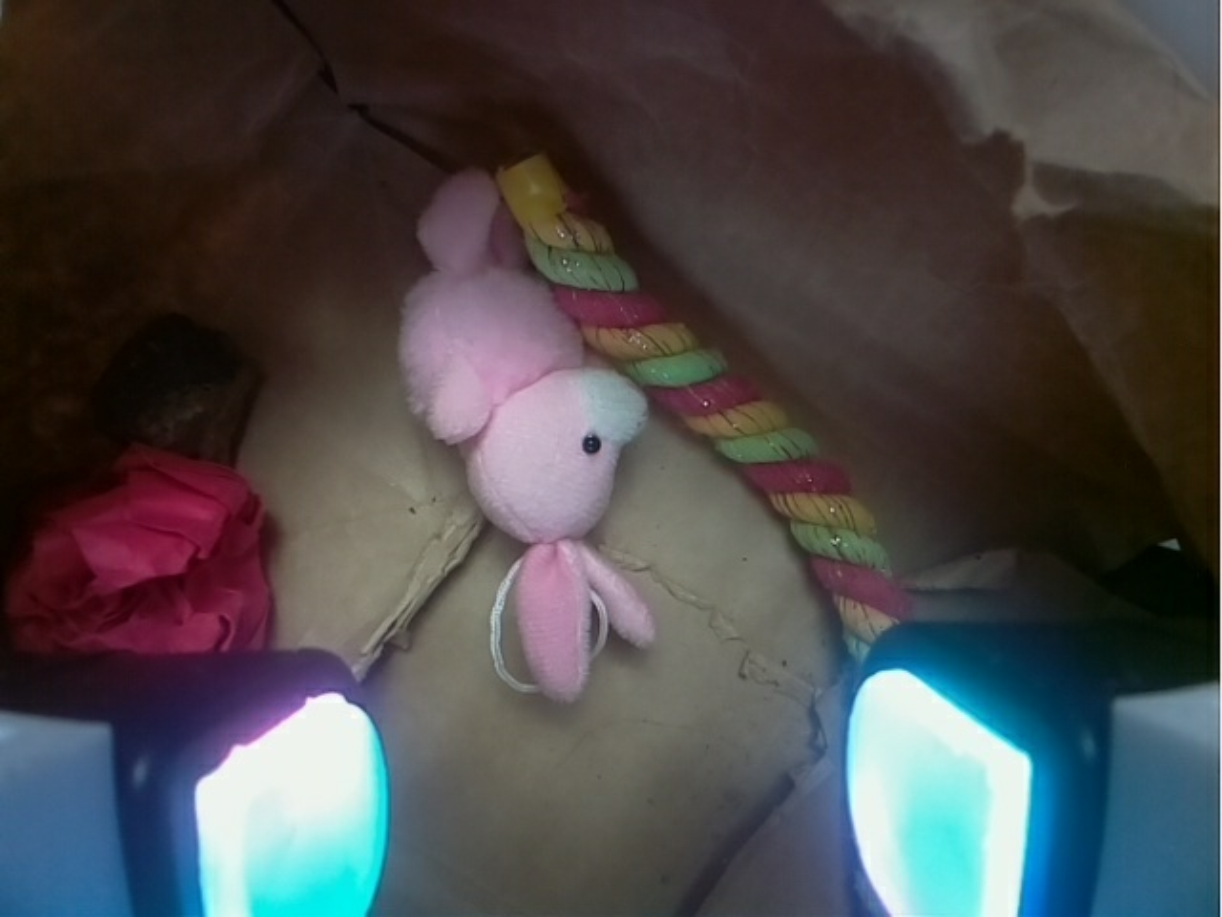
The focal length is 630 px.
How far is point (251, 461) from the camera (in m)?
0.171
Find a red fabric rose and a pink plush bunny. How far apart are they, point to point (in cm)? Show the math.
Red fabric rose: at (149, 564), depth ≈ 11.8 cm
Pink plush bunny: at (541, 425), depth ≈ 13.4 cm
Difference in the image plane ≈ 8.0 cm
Depth difference = 13.4 − 11.8 = 1.6 cm
Distance = √(difference in the image plane² + depth difference²) = √(8.0² + 1.6²) = 8.2 cm
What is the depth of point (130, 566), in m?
0.117
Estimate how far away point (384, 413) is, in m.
0.173
